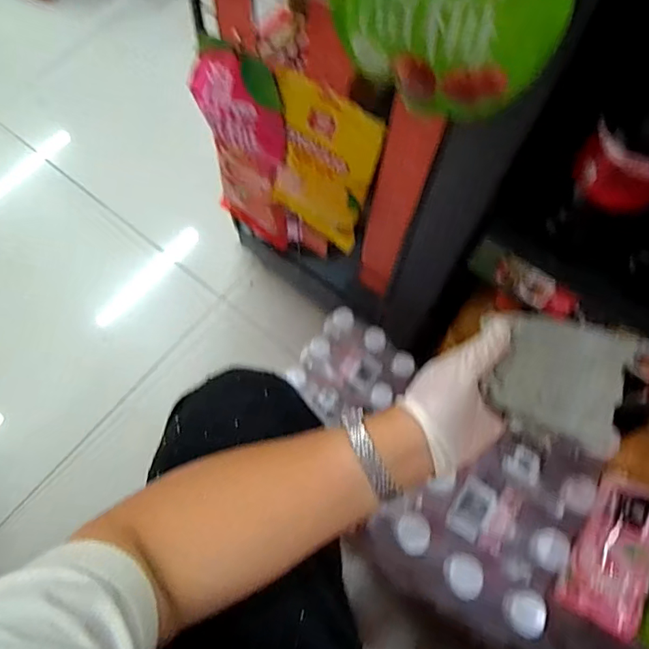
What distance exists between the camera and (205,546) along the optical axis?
344 millimetres

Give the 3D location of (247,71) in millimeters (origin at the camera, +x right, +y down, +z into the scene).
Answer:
(-86, -279, 571)

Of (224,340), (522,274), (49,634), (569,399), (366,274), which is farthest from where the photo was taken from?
(224,340)

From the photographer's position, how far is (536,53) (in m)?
0.339

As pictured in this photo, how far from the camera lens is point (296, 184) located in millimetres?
652

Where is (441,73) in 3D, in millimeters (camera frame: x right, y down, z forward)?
(82, -177, 371)

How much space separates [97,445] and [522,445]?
765mm

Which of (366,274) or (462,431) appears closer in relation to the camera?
(462,431)

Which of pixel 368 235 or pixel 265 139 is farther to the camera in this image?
pixel 368 235

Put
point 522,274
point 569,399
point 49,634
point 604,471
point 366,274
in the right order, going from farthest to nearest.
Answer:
point 366,274 > point 522,274 > point 604,471 > point 569,399 > point 49,634

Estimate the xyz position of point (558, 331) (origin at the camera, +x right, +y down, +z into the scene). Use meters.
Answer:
(0.177, 0.006, 0.399)

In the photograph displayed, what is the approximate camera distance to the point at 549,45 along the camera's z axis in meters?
0.333

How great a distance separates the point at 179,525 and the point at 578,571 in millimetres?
345

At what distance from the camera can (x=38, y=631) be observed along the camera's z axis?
241 millimetres

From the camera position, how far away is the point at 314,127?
57.6 cm

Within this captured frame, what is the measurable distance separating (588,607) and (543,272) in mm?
320

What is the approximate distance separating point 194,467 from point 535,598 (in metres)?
0.331

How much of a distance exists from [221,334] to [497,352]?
750mm

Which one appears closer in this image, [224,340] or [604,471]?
[604,471]

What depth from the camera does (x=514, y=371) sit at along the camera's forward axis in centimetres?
39.5

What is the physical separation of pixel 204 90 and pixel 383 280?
1.135 ft

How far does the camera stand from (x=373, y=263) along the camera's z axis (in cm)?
74.3

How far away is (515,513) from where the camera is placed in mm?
488
